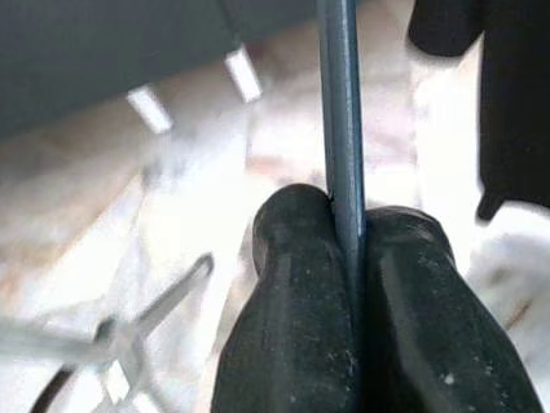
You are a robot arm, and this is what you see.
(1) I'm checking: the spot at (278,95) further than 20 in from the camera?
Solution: yes
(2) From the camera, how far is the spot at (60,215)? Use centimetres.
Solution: 105.8 cm or so.
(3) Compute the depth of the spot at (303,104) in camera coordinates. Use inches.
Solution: It's about 40.2 in away.
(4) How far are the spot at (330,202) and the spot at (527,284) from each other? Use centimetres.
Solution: It comes to 76.6 cm.
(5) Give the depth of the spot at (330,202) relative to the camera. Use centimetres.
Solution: 8.8 cm, roughly.
